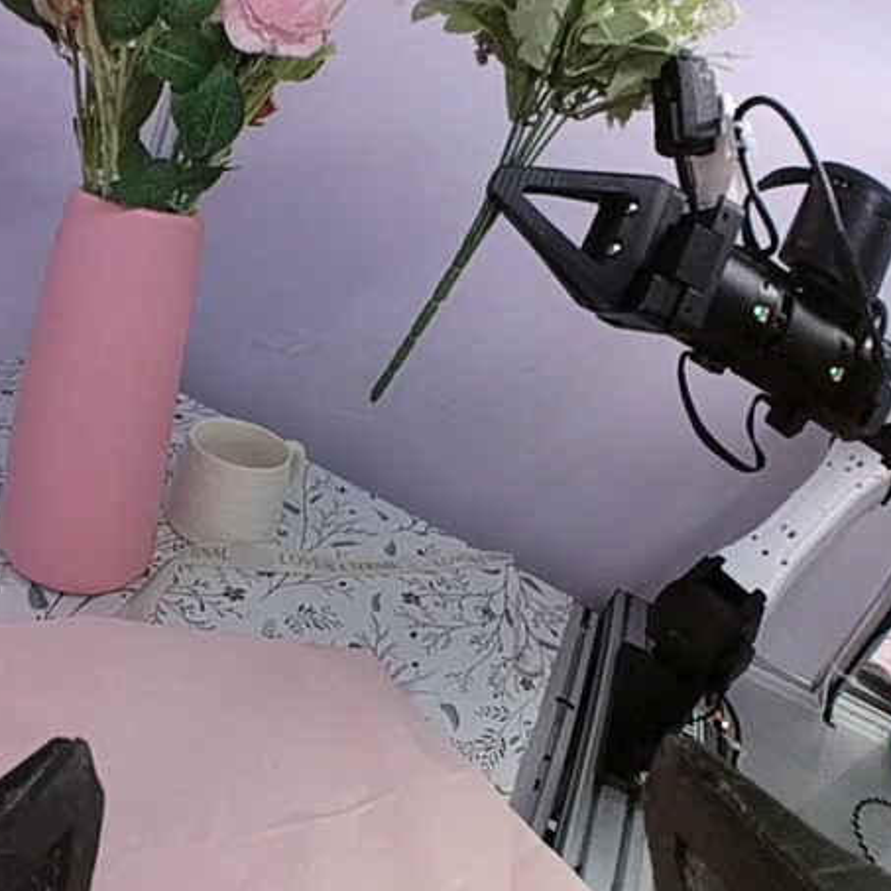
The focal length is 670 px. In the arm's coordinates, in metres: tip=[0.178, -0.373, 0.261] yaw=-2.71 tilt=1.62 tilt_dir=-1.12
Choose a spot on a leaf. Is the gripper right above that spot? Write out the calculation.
Leaf: pixel (178, 56)
Spot straight below the gripper: below the image
Error right in the image ≈ -0.142 m
Error up in the image ≈ 0.272 m
Image right, in the arm's axes = (cos(yaw), sin(yaw)) = (cos(-2.71), sin(-2.71)) = (-0.908, -0.418)
Image up, in the arm's axes = (-sin(yaw), cos(yaw)) = (0.418, -0.908)
Move = error right × image right + error up × image up = -0.142 × (-0.908, -0.418) + 0.272 × (0.418, -0.908) = (0.243, -0.188) m
Goal = tip + move = (0.178, -0.373) + (0.243, -0.188) = (0.421, -0.561) m
Distance to move = √(0.243² + (-0.188)²) = 0.307 m
Lined up (within 0.02 m)? 0.307 ≥ 0.02, so no
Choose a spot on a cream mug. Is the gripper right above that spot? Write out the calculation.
Cream mug: pixel (240, 473)
Spot straight below the gripper: below the image
Error right in the image ≈ -0.053 m
Error up in the image ≈ 0.406 m
Image right, in the arm's axes = (cos(yaw), sin(yaw)) = (cos(-2.71), sin(-2.71)) = (-0.908, -0.418)
Image up, in the arm's axes = (-sin(yaw), cos(yaw)) = (0.418, -0.908)
Move = error right × image right + error up × image up = -0.053 × (-0.908, -0.418) + 0.406 × (0.418, -0.908) = (0.218, -0.346) m
Goal = tip + move = (0.178, -0.373) + (0.218, -0.346) = (0.396, -0.719) m
Distance to move = √(0.218² + (-0.346)²) = 0.409 m
Lined up (within 0.02 m)? 0.409 ≥ 0.02, so no
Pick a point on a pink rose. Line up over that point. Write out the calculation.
Pink rose: pixel (284, 20)
Spot straight below the gripper: below the image
Error right in the image ≈ -0.098 m
Error up in the image ≈ 0.280 m
Image right, in the arm's axes = (cos(yaw), sin(yaw)) = (cos(-2.71), sin(-2.71)) = (-0.908, -0.418)
Image up, in the arm's axes = (-sin(yaw), cos(yaw)) = (0.418, -0.908)
Move = error right × image right + error up × image up = -0.098 × (-0.908, -0.418) + 0.280 × (0.418, -0.908) = (0.206, -0.213) m
Goal = tip + move = (0.178, -0.373) + (0.206, -0.213) = (0.384, -0.586) m
Distance to move = √(0.206² + (-0.213)²) = 0.296 m
Lined up already (within 0.02 m)? 0.296 ≥ 0.02, so no
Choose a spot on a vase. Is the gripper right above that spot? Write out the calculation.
Vase: pixel (95, 406)
Spot straight below the gripper: below the image
Error right in the image ≈ -0.145 m
Error up in the image ≈ 0.297 m
Image right, in the arm's axes = (cos(yaw), sin(yaw)) = (cos(-2.71), sin(-2.71)) = (-0.908, -0.418)
Image up, in the arm's axes = (-sin(yaw), cos(yaw)) = (0.418, -0.908)
Move = error right × image right + error up × image up = -0.145 × (-0.908, -0.418) + 0.297 × (0.418, -0.908) = (0.256, -0.209) m
Goal = tip + move = (0.178, -0.373) + (0.256, -0.209) = (0.434, -0.582) m
Distance to move = √(0.256² + (-0.209)²) = 0.330 m
Lined up (within 0.02 m)? 0.330 ≥ 0.02, so no
